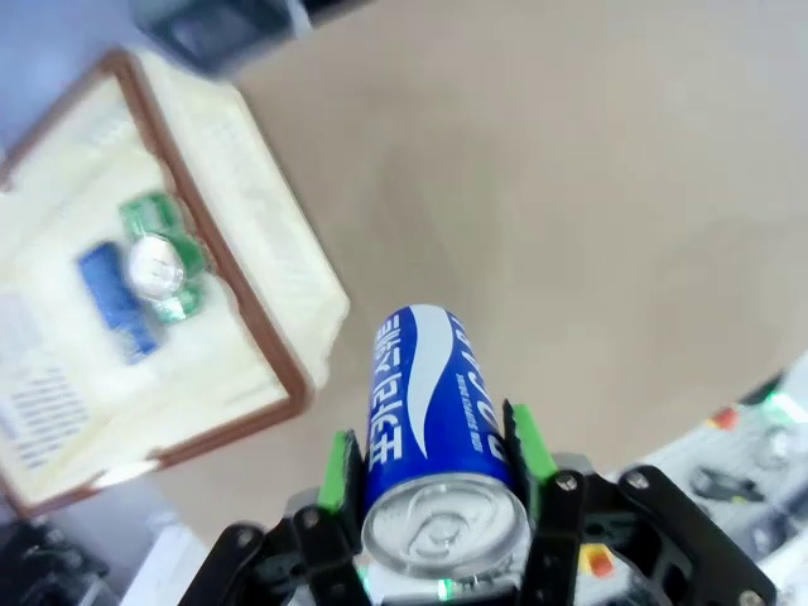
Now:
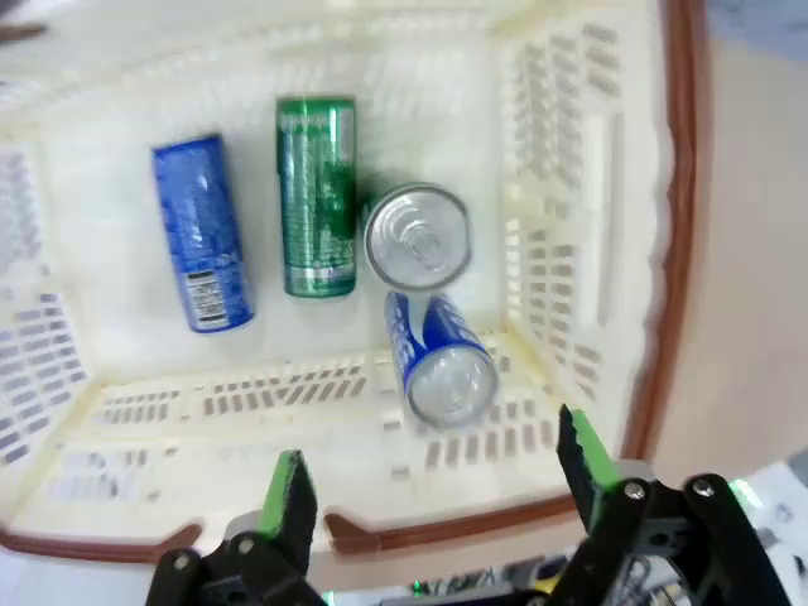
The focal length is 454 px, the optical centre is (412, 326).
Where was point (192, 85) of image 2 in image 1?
[91, 211]
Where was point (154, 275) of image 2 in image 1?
[111, 334]
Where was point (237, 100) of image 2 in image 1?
[115, 210]
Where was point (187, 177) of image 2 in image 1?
[92, 267]
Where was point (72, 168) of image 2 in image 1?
[49, 282]
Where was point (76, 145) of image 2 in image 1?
[47, 268]
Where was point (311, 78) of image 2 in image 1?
[146, 180]
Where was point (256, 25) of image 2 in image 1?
[85, 171]
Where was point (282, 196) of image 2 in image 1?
hidden
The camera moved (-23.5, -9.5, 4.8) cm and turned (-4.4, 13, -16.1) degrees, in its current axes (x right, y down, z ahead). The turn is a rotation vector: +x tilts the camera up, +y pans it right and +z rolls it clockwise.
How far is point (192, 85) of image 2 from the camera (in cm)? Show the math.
Same point in image 1: (91, 211)
Lens distortion: too large to triangulate
Depth by eye: about 26.3 cm
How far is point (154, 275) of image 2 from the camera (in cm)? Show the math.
Same point in image 1: (111, 334)
Lens distortion: too large to triangulate
Depth by eye: about 31.8 cm
